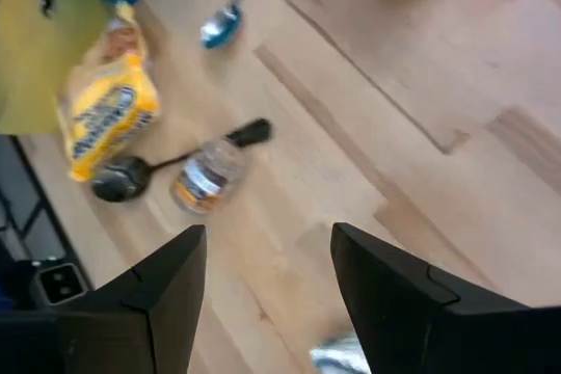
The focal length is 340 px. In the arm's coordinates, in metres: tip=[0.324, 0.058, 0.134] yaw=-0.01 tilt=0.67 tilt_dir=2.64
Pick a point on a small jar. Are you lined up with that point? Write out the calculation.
Small jar: at (211, 172)
Going straight down, the gripper lands at: (381, 202)
Gap right in the picture ≈ -0.113 m
Gap up in the picture ≈ 0.019 m
Picture right, in the arm's axes = (cos(yaw), sin(yaw)) = (cos(-0.01), sin(-0.01)) = (1.000, -0.010)
Picture up, in the arm's axes = (-sin(yaw), cos(yaw)) = (0.010, 1.000)
Move = gap right × picture right + gap up × picture up = -0.113 × (1.000, -0.010) + 0.019 × (0.010, 1.000) = (-0.113, 0.020) m
New position = tip + move = (0.324, 0.058) + (-0.113, 0.020) = (0.211, 0.078) m
Distance to move = √((-0.113)² + 0.020²) = 0.115 m
Lined up (within 0.02 m)? 0.115 ≥ 0.02, so no
